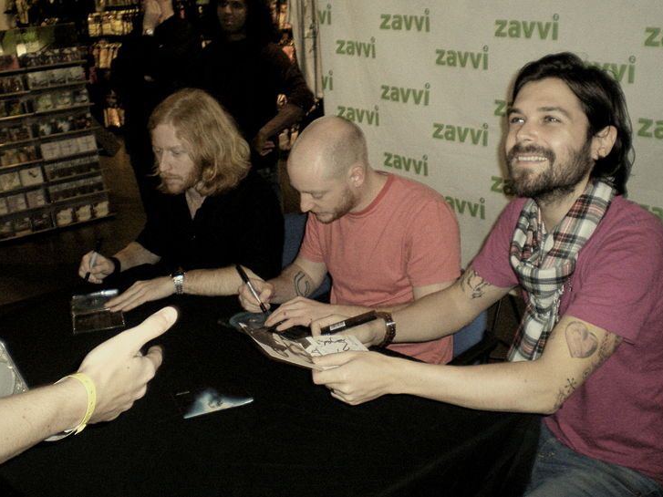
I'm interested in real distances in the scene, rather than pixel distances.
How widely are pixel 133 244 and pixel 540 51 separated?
2.13 m

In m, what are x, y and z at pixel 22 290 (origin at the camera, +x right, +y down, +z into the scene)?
(-2.27, 0.31, 4.79)

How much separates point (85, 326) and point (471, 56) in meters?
2.40

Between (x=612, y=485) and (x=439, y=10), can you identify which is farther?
(x=439, y=10)

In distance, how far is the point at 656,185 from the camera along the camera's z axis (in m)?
2.93

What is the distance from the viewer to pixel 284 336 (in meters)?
1.89

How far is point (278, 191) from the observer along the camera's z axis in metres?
4.40

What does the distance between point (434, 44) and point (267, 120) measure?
1127 mm

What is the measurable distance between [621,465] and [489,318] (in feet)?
8.01

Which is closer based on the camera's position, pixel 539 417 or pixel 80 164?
pixel 539 417

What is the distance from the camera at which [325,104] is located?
433 centimetres

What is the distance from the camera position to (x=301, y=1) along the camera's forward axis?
4.26m

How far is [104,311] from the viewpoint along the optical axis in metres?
2.15

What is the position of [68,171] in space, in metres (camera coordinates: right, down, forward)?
(-2.47, -0.72, 6.12)

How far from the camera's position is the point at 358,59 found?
402 centimetres

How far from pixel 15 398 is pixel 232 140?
1642 millimetres

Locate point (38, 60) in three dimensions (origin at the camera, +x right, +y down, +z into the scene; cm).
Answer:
(-259, -166, 576)

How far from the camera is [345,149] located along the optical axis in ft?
7.31

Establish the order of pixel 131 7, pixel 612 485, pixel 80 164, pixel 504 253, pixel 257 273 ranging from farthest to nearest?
pixel 131 7 > pixel 80 164 > pixel 257 273 > pixel 504 253 > pixel 612 485

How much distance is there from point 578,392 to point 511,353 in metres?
0.28

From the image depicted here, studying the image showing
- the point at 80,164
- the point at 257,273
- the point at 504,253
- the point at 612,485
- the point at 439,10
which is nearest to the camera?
the point at 612,485

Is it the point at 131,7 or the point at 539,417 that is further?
the point at 131,7

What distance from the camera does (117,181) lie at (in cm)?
749
